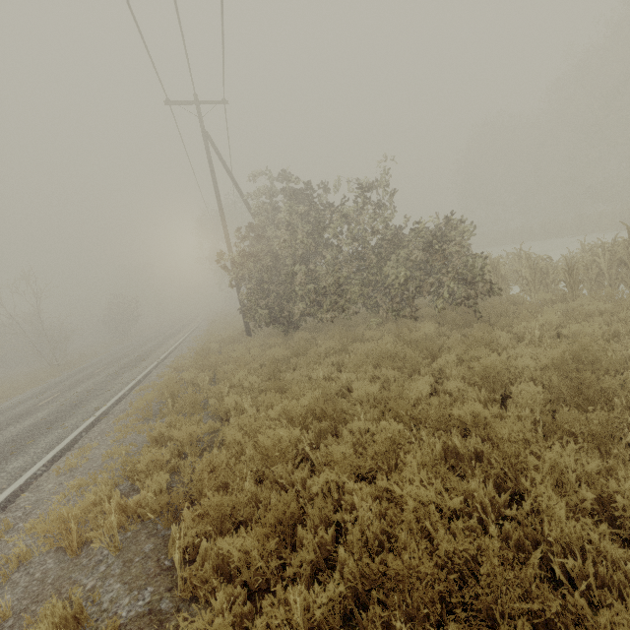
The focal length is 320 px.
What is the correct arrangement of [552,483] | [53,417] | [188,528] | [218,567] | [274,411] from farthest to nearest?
1. [53,417]
2. [274,411]
3. [188,528]
4. [218,567]
5. [552,483]

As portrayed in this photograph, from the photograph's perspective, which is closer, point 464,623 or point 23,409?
point 464,623

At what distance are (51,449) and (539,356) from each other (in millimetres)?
10580

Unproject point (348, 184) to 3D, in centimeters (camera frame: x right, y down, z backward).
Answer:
(125, -481, -1161)

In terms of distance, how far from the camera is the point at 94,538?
4.16 meters

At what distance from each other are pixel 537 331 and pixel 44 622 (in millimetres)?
8773

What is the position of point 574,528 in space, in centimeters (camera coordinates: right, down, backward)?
(206, 169, -250)

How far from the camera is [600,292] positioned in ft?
26.9

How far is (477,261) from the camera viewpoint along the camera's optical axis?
9.31 metres

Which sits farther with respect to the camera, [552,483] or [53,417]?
[53,417]

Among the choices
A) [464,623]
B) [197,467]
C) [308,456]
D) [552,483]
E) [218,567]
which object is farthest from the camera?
[308,456]

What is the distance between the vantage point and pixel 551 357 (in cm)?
512

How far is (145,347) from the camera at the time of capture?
75.7 ft

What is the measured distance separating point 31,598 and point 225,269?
11.7 metres

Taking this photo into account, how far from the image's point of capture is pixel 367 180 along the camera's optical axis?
11555 mm

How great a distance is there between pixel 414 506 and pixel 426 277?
9011mm

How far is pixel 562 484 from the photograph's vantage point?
3.13 metres

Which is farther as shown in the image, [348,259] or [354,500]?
[348,259]

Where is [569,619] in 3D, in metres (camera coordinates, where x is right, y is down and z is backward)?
(1.59, 1.91, -1.97)

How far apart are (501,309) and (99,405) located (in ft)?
41.7

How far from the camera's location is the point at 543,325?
7625 mm
